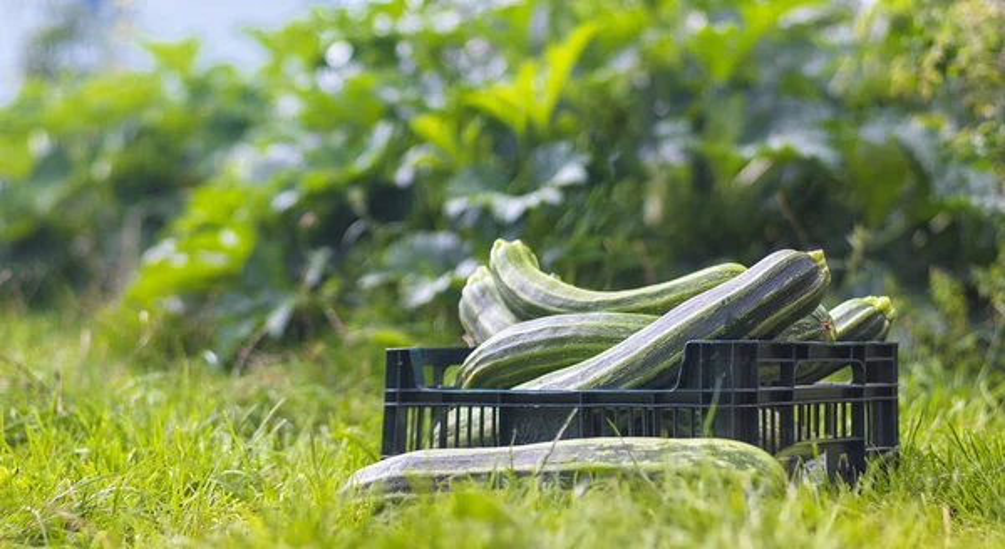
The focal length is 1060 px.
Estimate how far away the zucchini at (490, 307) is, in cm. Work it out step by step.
Opposite edges: (478, 266), (512, 325)
Actual size ≈ 17.4 cm
Size in pixels = √((512 − 478)² + (325 − 266)²) = 68 px
Distance from the camera = focal length × actual size ÷ size in pixels = 1060 × 17.4 ÷ 68 = 271.2 cm
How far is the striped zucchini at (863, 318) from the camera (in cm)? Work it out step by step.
Opposite edges: (830, 317), (897, 317)
Actual size ≈ 15.8 cm
Size in pixels = 897 − 830 = 67 px
Distance from the camera = focal length × actual size ÷ size in pixels = 1060 × 15.8 ÷ 67 = 250.0 cm
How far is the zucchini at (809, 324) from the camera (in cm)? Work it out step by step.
Opposite edges: (773, 338), (836, 337)
Actual size ≈ 13.7 cm
Size in pixels = √((836 − 773)² + (338 − 337)²) = 63 px
Distance from the camera = focal length × actual size ÷ size in pixels = 1060 × 13.7 ÷ 63 = 230.5 cm
